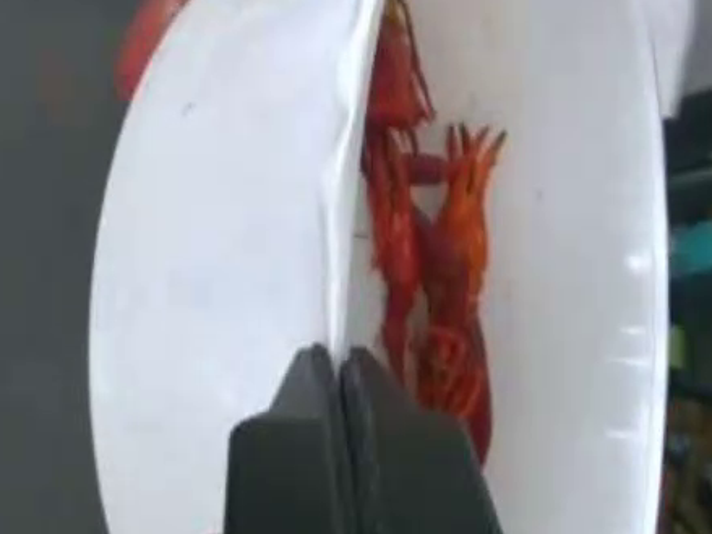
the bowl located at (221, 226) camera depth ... 6.6 in.
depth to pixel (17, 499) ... 19.4 in.
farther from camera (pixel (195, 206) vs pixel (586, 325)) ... Pixel (586, 325).
